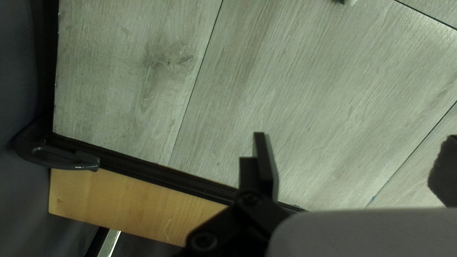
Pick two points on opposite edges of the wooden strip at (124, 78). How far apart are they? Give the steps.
True span ~ 16.2 cm
Endpoints: (57, 75), (194, 82)
Apparent span = sqrt((194 - 57)**2 + (82 - 75)**2) = 137 px
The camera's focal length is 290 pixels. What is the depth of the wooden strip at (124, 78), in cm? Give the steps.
Distance = focal length * true span / apparent span = 290 * 16.2 / 137 = 34.3 cm
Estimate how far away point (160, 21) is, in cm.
31.3
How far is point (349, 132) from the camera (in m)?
0.38
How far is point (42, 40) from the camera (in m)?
0.34
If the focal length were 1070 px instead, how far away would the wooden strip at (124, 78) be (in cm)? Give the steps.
Distance = focal length * true span / apparent span = 1070 * 16.2 / 137 = 126.5 cm
